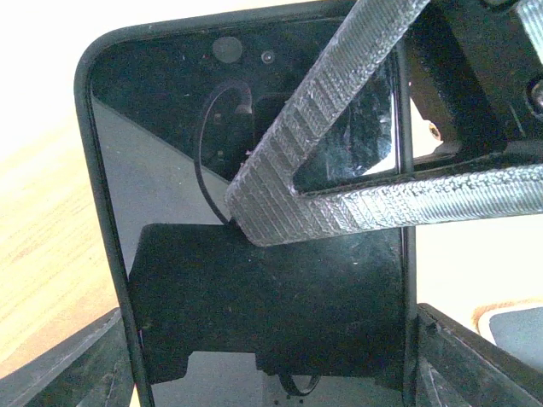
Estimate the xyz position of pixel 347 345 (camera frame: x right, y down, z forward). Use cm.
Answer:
(1.9, 3.6, 8.3)

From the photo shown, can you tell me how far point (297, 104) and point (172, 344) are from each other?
0.228 ft

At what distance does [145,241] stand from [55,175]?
0.37 meters

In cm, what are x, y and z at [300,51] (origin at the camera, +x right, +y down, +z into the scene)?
(0.6, -3.2, 7.1)

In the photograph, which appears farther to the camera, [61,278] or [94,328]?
[61,278]

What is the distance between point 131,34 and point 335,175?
2.09 inches

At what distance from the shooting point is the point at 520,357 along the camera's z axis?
0.851 ft

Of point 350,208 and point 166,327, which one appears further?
point 166,327

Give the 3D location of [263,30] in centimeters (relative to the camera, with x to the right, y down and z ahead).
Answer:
(-0.2, -3.6, 7.0)

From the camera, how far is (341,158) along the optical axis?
0.228ft

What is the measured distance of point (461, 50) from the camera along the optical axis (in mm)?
66

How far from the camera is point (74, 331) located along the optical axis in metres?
0.30

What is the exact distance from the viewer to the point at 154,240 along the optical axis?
0.266ft

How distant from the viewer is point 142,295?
8.6cm

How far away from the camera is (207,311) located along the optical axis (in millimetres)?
87

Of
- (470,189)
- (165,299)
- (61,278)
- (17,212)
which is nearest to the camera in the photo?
(470,189)

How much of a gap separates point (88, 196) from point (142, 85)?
1.110ft

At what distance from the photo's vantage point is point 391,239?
7.8 cm

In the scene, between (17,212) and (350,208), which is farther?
(17,212)

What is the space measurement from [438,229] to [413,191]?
0.957 feet

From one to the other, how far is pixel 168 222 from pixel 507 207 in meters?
0.07

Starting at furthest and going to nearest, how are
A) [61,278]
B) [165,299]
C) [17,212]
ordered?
[17,212] → [61,278] → [165,299]

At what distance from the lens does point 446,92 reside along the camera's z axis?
0.249ft
